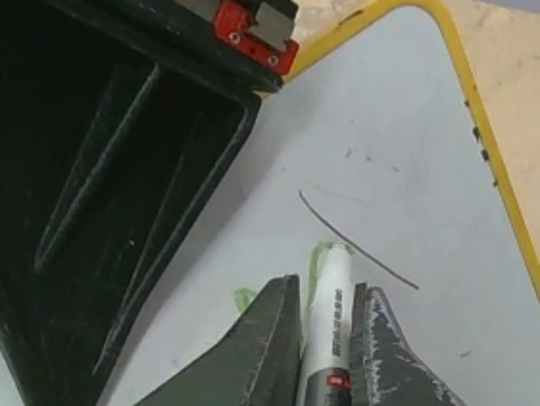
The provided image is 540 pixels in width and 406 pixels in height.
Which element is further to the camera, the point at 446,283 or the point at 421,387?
the point at 446,283

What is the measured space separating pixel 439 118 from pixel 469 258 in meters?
0.049

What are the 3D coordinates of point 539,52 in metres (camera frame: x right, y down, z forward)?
(0.176, -0.098, 0.472)

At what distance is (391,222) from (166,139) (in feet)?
0.274

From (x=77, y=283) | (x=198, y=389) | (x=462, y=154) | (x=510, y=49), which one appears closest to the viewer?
(x=198, y=389)

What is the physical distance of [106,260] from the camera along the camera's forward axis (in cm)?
16.1

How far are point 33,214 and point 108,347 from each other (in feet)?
0.110

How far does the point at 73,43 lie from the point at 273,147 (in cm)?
6.2

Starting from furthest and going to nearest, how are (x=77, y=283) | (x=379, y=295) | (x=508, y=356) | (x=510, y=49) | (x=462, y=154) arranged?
(x=510, y=49)
(x=508, y=356)
(x=462, y=154)
(x=77, y=283)
(x=379, y=295)

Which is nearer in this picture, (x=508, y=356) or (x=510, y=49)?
(x=508, y=356)

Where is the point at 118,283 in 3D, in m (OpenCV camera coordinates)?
(-0.031, 0.017, 0.164)

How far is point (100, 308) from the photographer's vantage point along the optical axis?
16.3 centimetres

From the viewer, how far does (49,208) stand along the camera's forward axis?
15.2 centimetres

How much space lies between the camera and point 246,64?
0.483ft

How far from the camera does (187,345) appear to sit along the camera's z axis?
0.601ft

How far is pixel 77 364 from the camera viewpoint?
16.2 cm

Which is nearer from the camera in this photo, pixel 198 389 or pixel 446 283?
pixel 198 389

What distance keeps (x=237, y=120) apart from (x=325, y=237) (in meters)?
0.059

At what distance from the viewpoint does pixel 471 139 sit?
235 mm

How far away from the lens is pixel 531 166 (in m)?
0.408

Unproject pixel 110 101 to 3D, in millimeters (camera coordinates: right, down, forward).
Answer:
(-31, -20, 153)

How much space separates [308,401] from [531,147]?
0.339 meters

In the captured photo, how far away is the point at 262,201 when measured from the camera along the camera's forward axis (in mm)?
192
